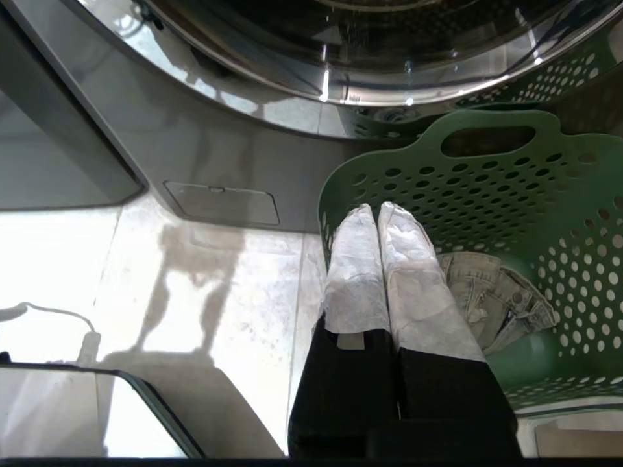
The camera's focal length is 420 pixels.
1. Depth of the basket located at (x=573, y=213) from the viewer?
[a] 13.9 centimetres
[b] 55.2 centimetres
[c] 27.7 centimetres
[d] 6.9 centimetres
b
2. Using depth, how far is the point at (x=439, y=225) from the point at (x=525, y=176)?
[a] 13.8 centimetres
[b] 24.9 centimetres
a
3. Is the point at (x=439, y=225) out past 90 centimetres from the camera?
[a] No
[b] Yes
a
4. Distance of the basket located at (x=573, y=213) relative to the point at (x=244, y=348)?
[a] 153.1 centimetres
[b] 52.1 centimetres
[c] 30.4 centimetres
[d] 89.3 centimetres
b
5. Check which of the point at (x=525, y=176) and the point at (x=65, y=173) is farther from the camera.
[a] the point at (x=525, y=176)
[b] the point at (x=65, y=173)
b
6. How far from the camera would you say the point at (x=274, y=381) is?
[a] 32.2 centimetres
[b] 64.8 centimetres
b
